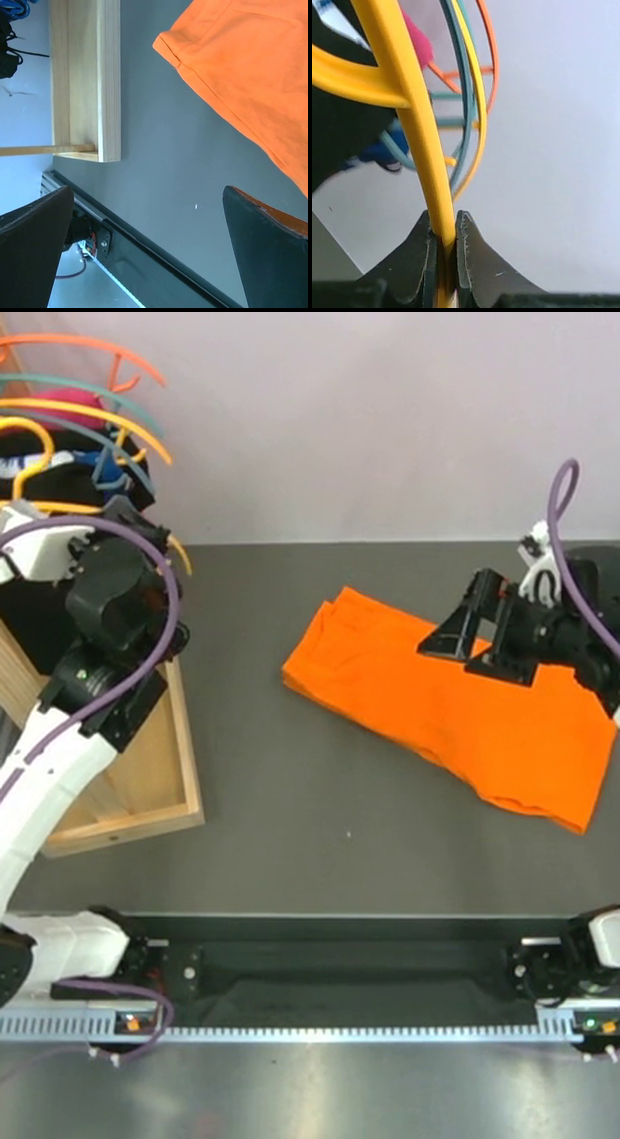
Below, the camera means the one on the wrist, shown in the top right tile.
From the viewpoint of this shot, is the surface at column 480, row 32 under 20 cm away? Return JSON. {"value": false}
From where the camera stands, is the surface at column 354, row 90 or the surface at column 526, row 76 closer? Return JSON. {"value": "surface at column 354, row 90"}
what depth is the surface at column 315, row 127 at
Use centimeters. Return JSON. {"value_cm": 18.4}
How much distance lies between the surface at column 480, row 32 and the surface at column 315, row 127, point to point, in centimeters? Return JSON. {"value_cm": 35.8}
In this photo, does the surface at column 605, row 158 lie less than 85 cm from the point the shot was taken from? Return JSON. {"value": true}
